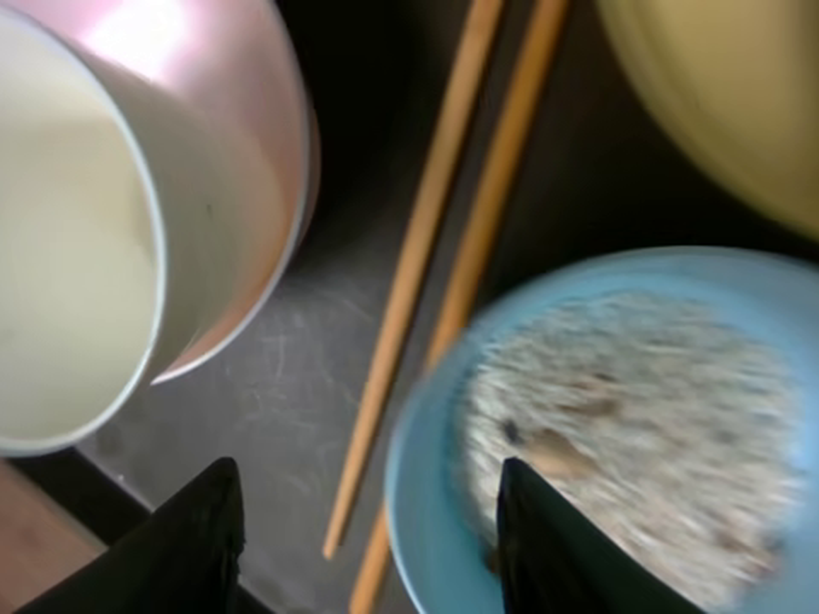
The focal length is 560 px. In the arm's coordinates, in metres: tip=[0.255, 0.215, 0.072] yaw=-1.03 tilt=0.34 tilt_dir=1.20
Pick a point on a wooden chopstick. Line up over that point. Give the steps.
Wooden chopstick: at (495, 178)
Going straight down, the gripper lands at: (417, 381)
Offset right in the picture ≈ 0.020 m
Offset up in the picture ≈ 0.059 m
Picture right, in the arm's axes = (cos(yaw), sin(yaw)) = (cos(-1.03), sin(-1.03)) = (0.515, -0.857)
Picture up, in the arm's axes = (-sin(yaw), cos(yaw)) = (0.857, 0.515)
Move = offset right × picture right + offset up × picture up = 0.020 × (0.515, -0.857) + 0.059 × (0.857, 0.515) = (0.061, 0.013) m
New position = tip + move = (0.255, 0.215) + (0.061, 0.013) = (0.316, 0.228) m
Length of the move = √(0.061² + 0.013²) = 0.062 m
Already lined up (within 0.02 m)? 0.062 ≥ 0.02, so no
